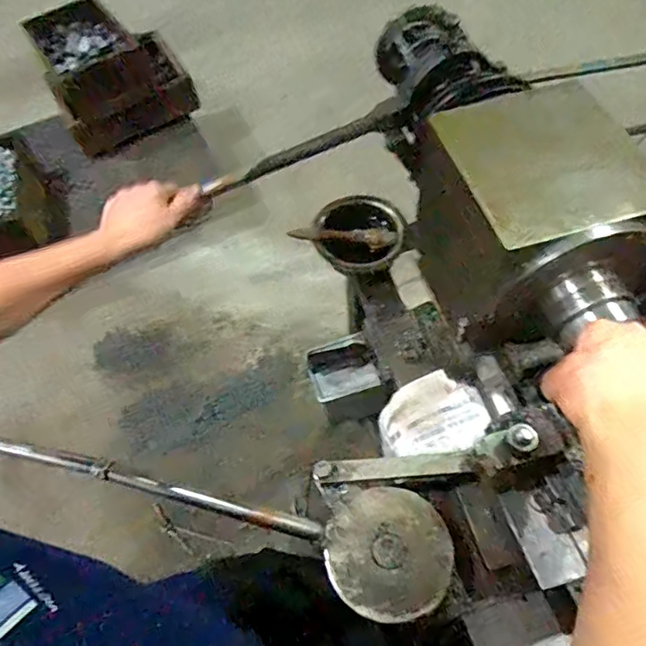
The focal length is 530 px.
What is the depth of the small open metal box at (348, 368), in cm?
74.8
